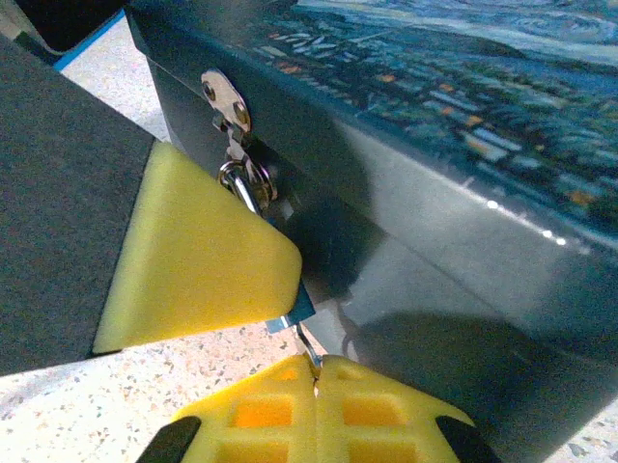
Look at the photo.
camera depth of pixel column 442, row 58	6.3 cm
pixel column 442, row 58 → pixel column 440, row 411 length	6.0 cm
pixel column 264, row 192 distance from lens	9.4 cm
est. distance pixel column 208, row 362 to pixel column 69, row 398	8.5 cm
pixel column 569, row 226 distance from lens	3.7 cm
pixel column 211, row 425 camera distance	6.1 cm
